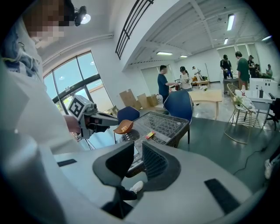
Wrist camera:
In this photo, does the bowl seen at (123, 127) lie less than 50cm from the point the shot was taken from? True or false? False
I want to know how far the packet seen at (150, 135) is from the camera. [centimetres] 51.3cm
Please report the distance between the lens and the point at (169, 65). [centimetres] 500.8cm
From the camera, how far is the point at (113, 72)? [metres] 3.293m
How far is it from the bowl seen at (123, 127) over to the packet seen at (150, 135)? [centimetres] 35.8cm
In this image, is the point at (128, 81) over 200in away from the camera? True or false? False
